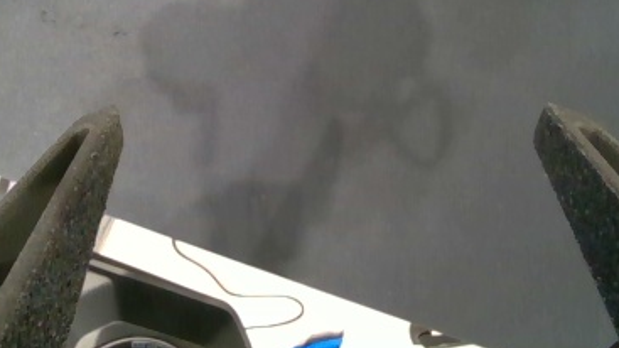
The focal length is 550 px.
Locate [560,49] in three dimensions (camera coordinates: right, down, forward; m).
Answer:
(0.118, -0.059, 0.262)

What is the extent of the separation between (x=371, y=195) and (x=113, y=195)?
13.9 cm

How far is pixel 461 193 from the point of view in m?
0.304

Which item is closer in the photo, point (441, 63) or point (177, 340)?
point (441, 63)

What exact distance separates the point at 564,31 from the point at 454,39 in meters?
0.051

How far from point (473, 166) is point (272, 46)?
0.125 m

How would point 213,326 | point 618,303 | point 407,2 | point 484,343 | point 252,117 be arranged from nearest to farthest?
point 618,303 → point 407,2 → point 252,117 → point 484,343 → point 213,326

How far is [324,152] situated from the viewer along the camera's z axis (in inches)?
11.16

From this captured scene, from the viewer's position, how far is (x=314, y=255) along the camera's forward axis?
1.052ft

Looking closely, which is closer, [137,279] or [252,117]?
[252,117]

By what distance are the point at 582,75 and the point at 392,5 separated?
102 mm

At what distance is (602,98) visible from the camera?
0.911ft

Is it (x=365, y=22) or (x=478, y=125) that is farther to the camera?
(x=478, y=125)

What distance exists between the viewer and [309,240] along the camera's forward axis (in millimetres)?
314

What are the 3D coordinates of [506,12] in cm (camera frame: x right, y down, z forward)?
(8.9, -7.3, 25.0)

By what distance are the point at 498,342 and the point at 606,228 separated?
0.295 metres

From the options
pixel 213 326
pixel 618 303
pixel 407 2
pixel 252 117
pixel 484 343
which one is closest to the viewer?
pixel 618 303

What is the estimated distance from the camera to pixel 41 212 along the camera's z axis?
0.294ft

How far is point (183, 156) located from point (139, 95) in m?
0.039

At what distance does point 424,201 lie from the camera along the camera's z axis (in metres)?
0.305

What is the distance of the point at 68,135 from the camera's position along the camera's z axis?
10.6 centimetres

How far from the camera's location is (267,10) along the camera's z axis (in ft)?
0.793

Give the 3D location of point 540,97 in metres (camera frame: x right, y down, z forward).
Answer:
(0.114, -0.038, 0.275)
